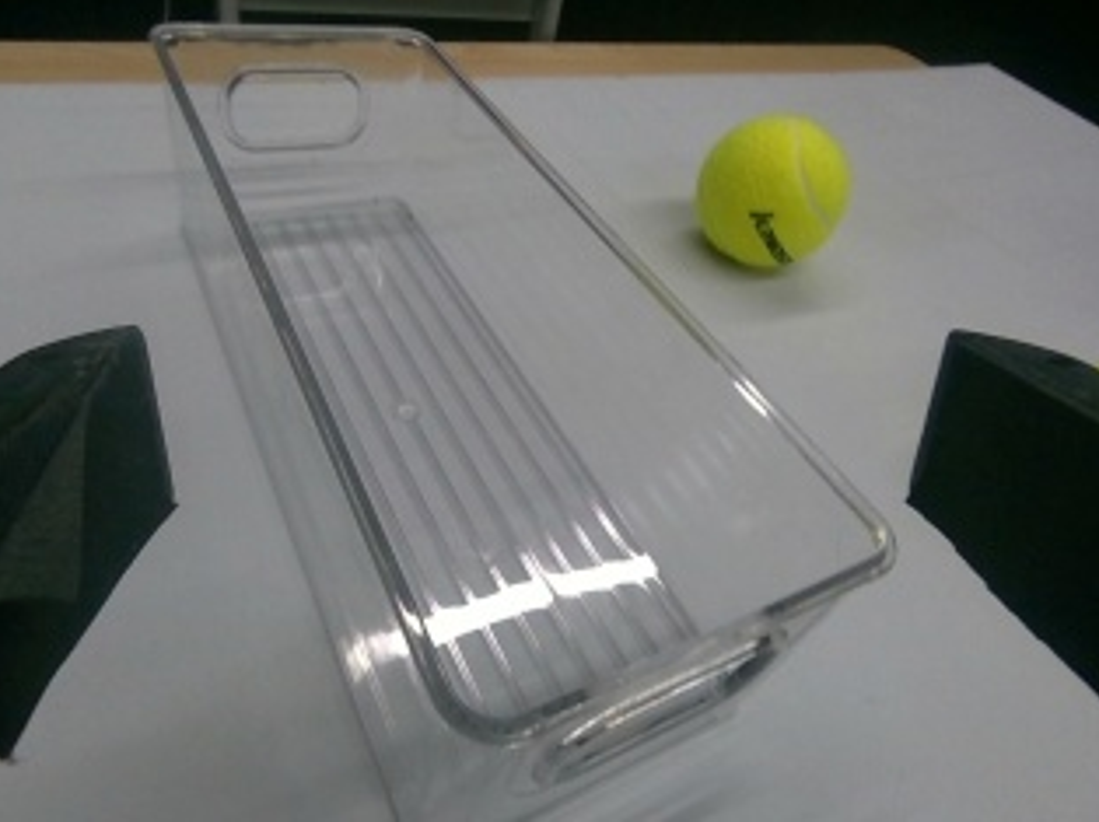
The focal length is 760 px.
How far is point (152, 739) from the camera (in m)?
0.164
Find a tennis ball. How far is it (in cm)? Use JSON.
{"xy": [771, 176], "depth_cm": 31.2}
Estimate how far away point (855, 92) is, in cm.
56.9
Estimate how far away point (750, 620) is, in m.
0.137
